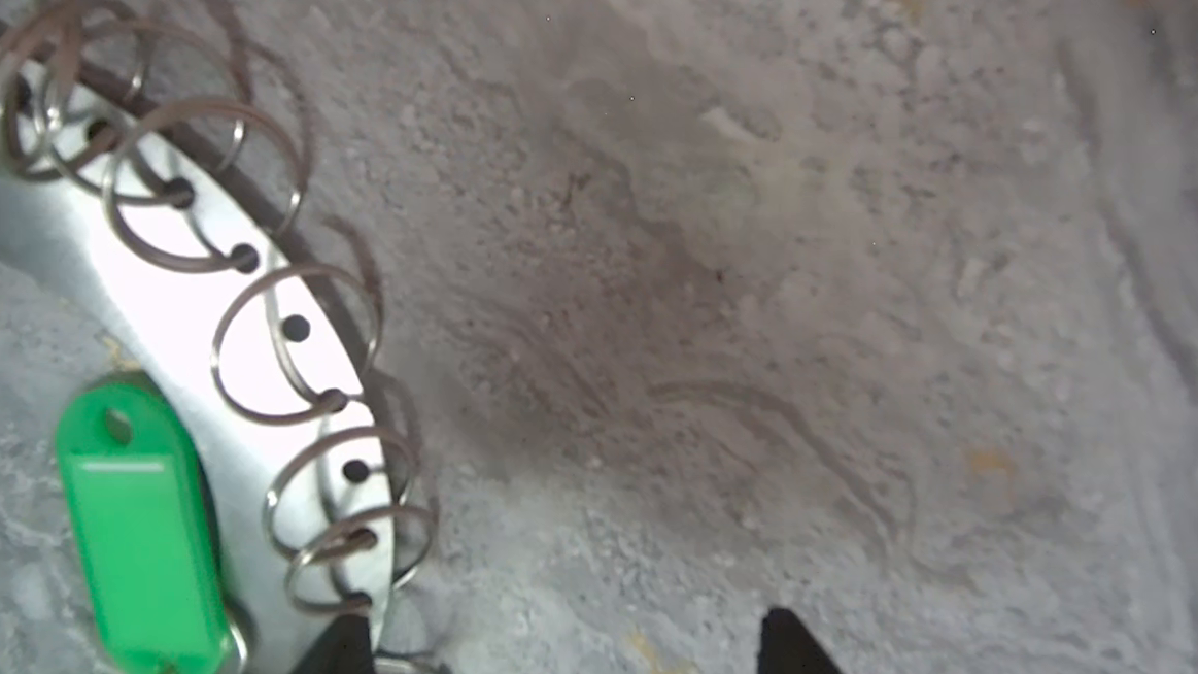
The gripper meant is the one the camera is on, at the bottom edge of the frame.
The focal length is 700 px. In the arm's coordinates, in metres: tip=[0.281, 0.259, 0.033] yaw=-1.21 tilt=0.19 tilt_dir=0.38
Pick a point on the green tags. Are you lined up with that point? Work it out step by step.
Green tags: at (143, 529)
Spot straight below the gripper: (550, 545)
Gap right in the image ≈ -0.062 m
Gap up in the image ≈ 0.007 m
Image right, in the arm's axes = (cos(yaw), sin(yaw)) = (cos(-1.21), sin(-1.21)) = (0.353, -0.936)
Image up, in the arm's axes = (-sin(yaw), cos(yaw)) = (0.936, 0.353)
Move = gap right × image right + gap up × image up = -0.062 × (0.353, -0.936) + 0.007 × (0.936, 0.353) = (-0.015, 0.061) m
New position = tip + move = (0.281, 0.259) + (-0.015, 0.061) = (0.266, 0.320) m
Length of the move = √((-0.015)² + 0.061²) = 0.063 m
Lined up (within 0.02 m)? 0.063 ≥ 0.02, so no
